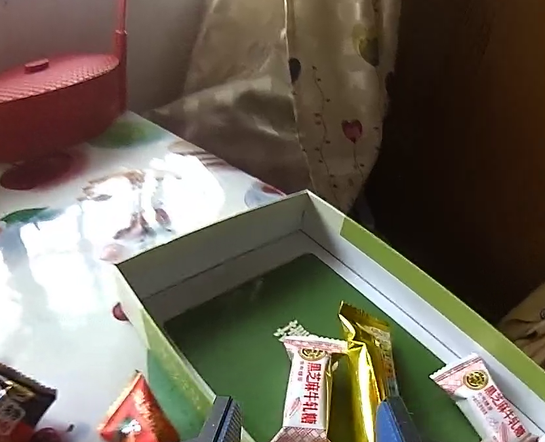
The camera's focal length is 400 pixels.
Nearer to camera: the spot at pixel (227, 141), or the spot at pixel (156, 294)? spot at pixel (156, 294)
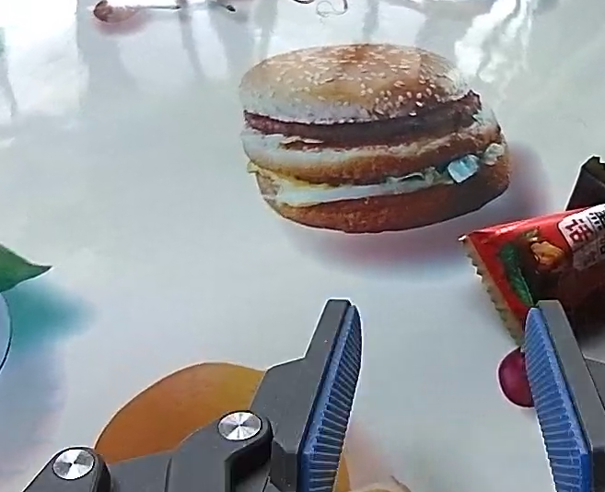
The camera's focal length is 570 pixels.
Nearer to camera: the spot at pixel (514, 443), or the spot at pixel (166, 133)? spot at pixel (514, 443)
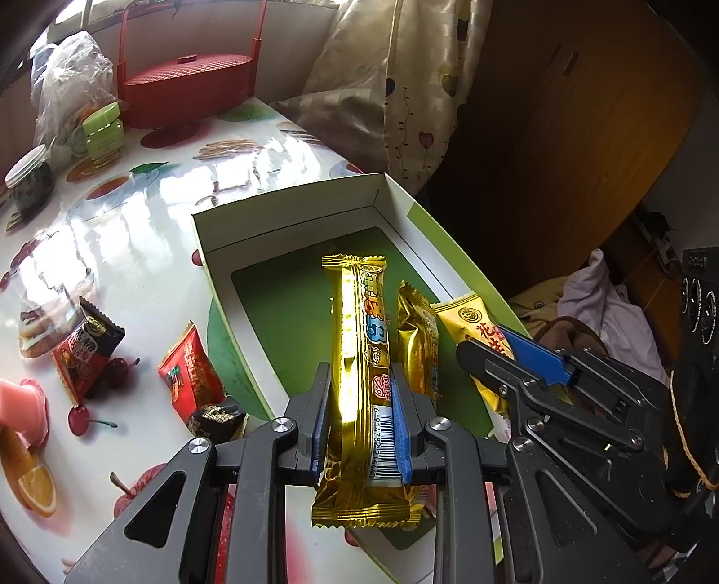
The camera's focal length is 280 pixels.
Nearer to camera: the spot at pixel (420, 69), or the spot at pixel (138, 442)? spot at pixel (138, 442)
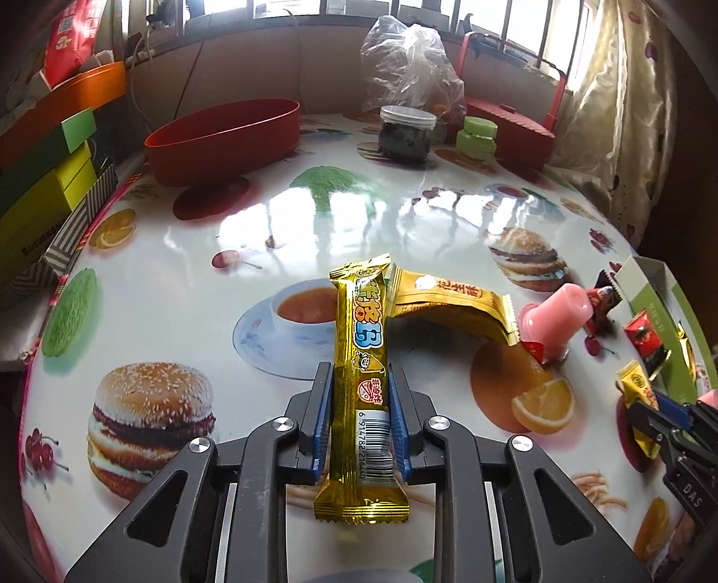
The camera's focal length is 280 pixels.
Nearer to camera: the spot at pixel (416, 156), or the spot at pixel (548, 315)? spot at pixel (548, 315)
